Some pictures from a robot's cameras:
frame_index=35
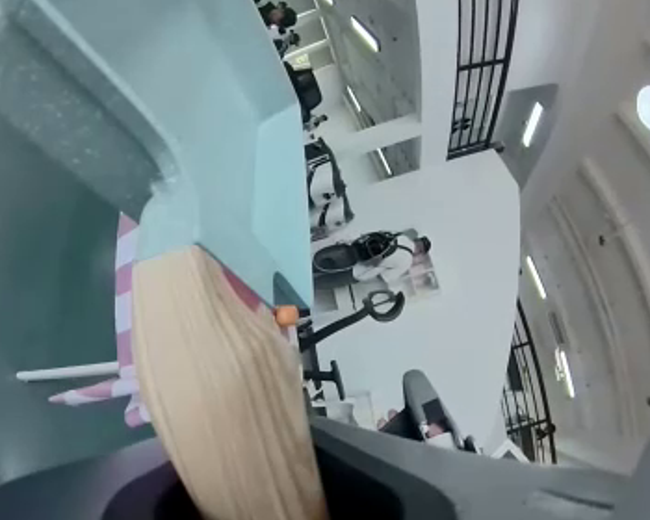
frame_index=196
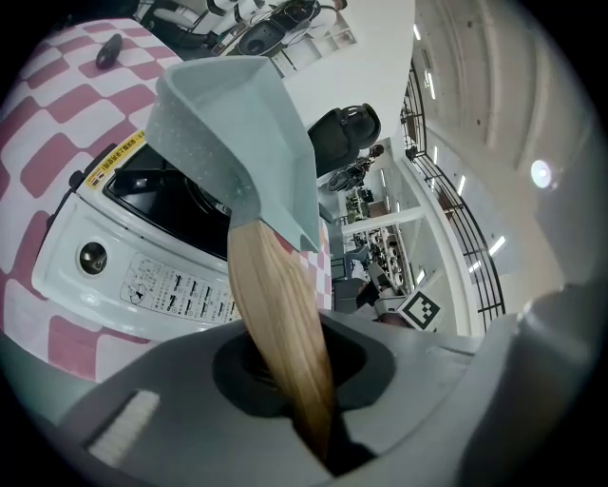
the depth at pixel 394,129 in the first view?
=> Approximately 3.77 meters.
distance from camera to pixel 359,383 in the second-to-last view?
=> Around 3.49 meters.
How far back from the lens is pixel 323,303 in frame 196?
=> Depth: 0.50 meters.
